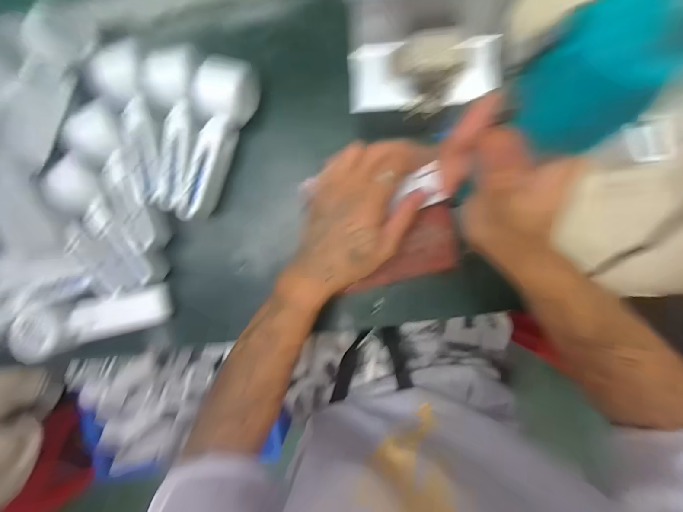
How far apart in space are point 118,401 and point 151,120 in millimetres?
668

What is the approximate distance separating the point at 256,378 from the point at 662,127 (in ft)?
1.493

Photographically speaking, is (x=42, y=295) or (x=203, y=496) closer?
(x=203, y=496)

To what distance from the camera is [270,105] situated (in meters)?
0.368

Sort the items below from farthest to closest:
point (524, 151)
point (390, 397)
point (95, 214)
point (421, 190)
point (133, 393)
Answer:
point (133, 393)
point (390, 397)
point (95, 214)
point (421, 190)
point (524, 151)

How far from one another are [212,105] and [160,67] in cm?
5.9

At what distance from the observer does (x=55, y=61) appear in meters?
0.342

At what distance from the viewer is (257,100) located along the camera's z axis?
357mm

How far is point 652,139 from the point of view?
29.4 centimetres

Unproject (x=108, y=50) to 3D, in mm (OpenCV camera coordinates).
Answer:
(-242, -214, 327)

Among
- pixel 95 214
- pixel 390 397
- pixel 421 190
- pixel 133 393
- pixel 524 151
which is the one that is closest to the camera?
pixel 524 151

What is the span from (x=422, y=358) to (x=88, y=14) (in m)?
0.638

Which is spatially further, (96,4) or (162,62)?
(96,4)

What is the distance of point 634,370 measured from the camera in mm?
251

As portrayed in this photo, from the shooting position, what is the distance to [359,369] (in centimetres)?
50.7

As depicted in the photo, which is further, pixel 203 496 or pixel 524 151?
pixel 203 496

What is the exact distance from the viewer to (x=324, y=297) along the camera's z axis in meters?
0.296

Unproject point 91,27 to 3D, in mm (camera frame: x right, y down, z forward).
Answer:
(-294, -269, 370)

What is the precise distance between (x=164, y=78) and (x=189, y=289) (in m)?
0.236

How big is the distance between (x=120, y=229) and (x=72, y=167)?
7.9 centimetres

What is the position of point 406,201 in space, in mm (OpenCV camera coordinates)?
(60, -50, 285)

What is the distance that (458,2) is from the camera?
25.3 centimetres

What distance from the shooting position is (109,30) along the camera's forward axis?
0.351 metres
